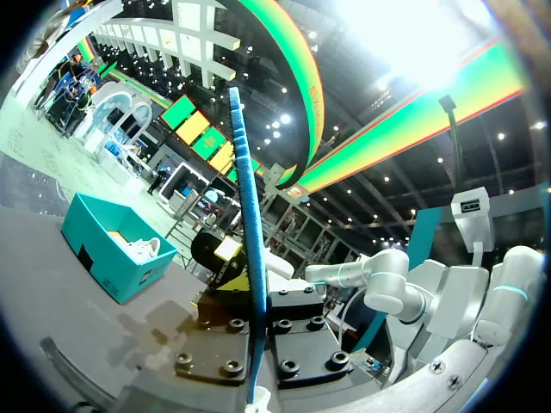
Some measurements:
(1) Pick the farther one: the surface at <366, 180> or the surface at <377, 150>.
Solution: the surface at <366, 180>
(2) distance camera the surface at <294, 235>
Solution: about 2.61 m
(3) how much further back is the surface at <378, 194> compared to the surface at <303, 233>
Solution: about 2.50 m
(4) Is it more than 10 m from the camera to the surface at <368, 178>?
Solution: no
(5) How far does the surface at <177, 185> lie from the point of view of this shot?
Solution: about 6.14 m
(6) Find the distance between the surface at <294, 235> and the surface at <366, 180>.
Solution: about 3.76 m
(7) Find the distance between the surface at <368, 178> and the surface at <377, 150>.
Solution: about 2.19 m
